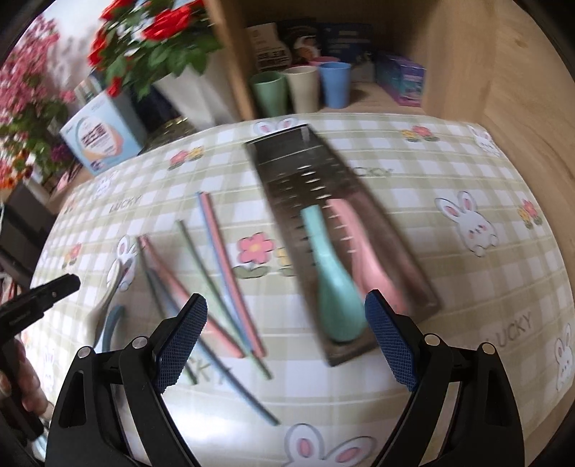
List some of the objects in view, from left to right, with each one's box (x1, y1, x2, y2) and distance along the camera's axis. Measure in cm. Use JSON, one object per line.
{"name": "pink straw", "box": [138, 235, 245, 358], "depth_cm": 22.8}
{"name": "blue straw", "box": [149, 269, 280, 426], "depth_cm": 21.3}
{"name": "green straw", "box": [175, 220, 273, 380], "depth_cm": 22.0}
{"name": "dark brown plastic tray", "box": [246, 125, 440, 366], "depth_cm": 29.8}
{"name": "green cup", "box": [250, 71, 288, 117], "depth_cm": 35.5}
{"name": "beige cup", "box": [283, 65, 319, 114], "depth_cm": 36.4}
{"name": "teal plastic spoon", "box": [301, 205, 367, 343], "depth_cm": 17.3}
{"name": "blue cup", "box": [319, 62, 351, 109], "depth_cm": 36.3}
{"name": "pink plastic spoon", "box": [327, 199, 408, 314], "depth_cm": 18.5}
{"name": "purple box", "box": [376, 52, 425, 107], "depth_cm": 35.9}

